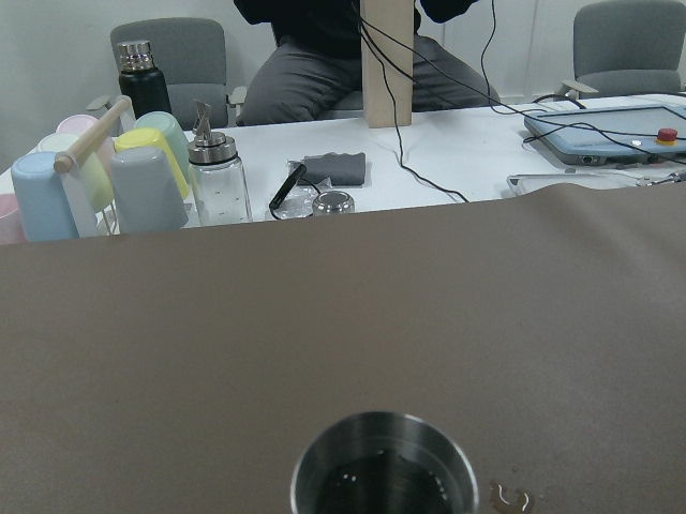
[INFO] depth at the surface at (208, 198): 54 centimetres
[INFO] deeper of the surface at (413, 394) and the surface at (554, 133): the surface at (554, 133)
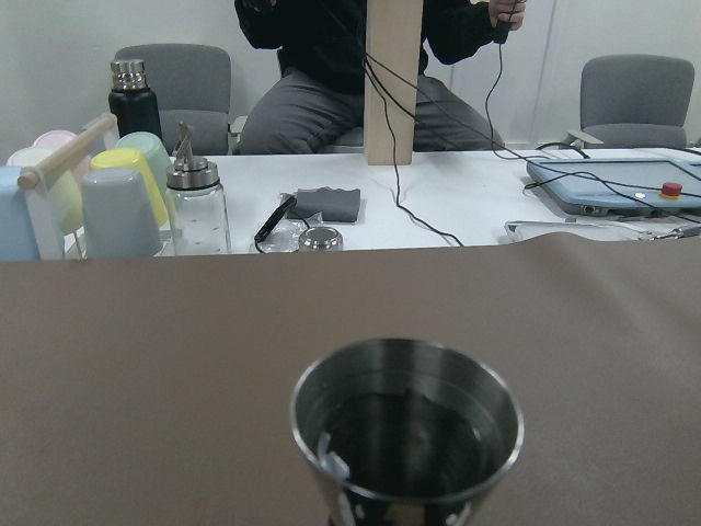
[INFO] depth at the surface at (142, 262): 46 centimetres
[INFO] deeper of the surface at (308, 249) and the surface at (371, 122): the surface at (371, 122)
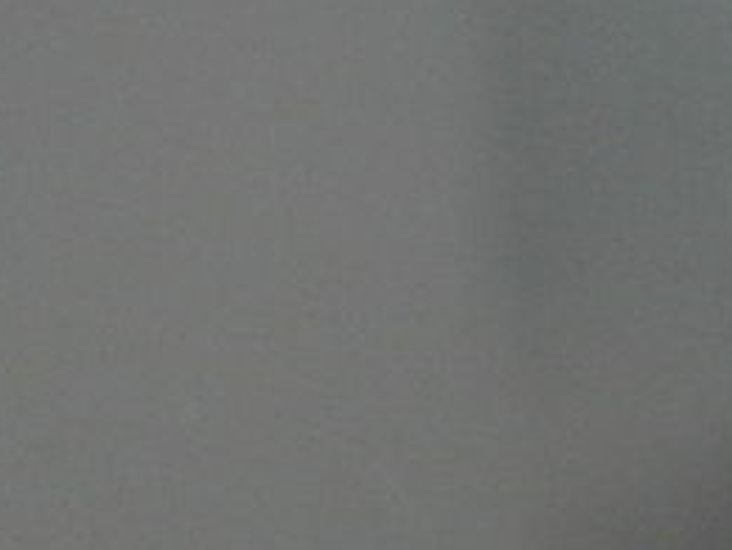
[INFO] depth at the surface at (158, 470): 29 centimetres
